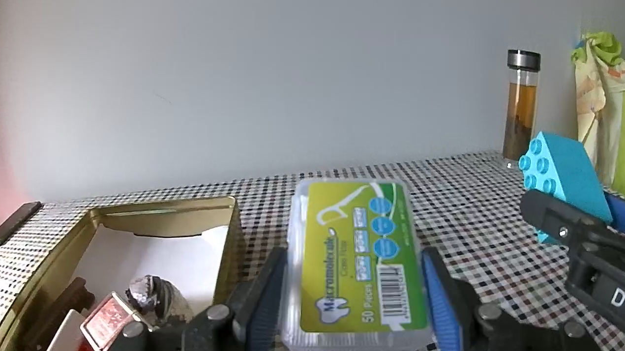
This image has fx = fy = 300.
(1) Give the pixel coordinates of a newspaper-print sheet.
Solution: I can't spot any newspaper-print sheet.
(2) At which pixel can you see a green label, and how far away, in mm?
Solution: (353, 265), 105 mm
